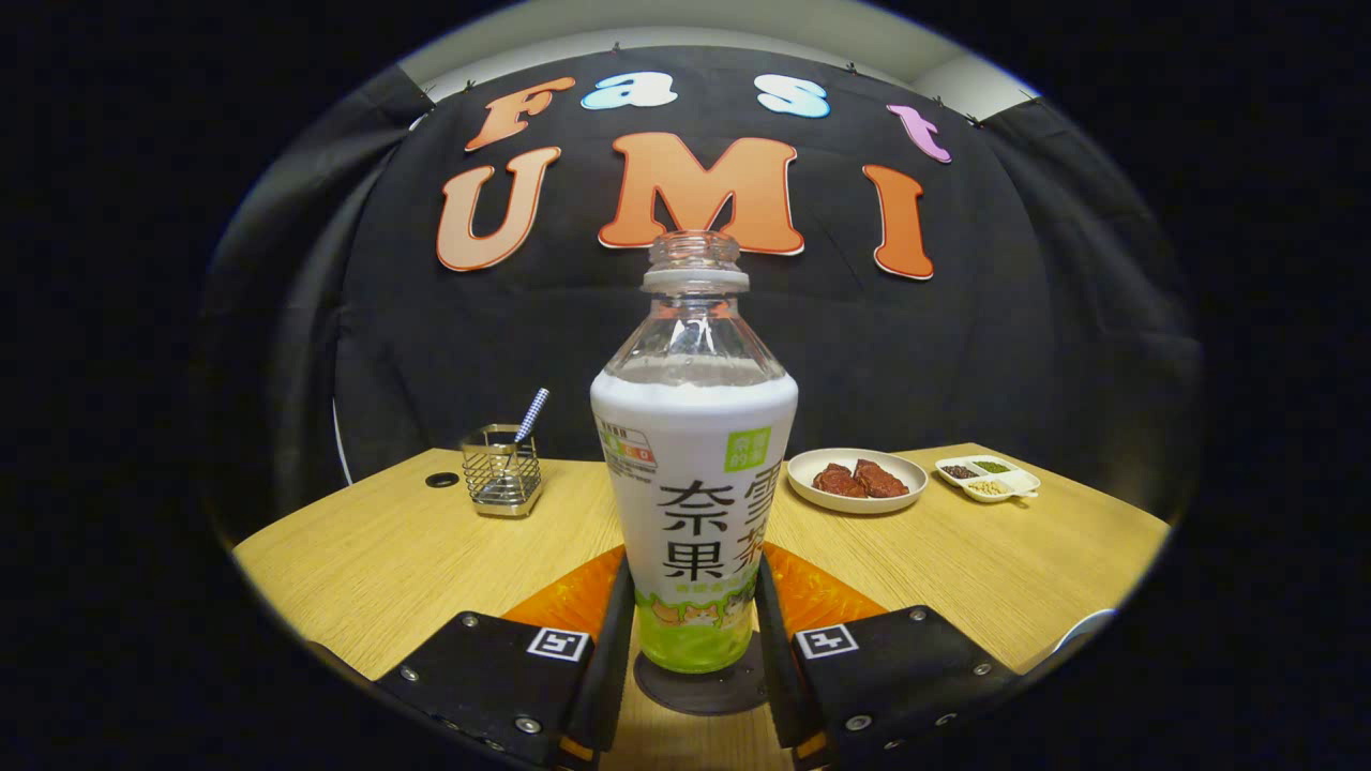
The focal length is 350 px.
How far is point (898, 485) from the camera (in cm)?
35.9
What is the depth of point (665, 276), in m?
0.09
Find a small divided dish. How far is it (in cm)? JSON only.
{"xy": [992, 462], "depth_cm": 43.1}
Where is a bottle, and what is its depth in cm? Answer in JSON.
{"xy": [692, 389], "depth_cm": 7.8}
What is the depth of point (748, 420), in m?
0.08
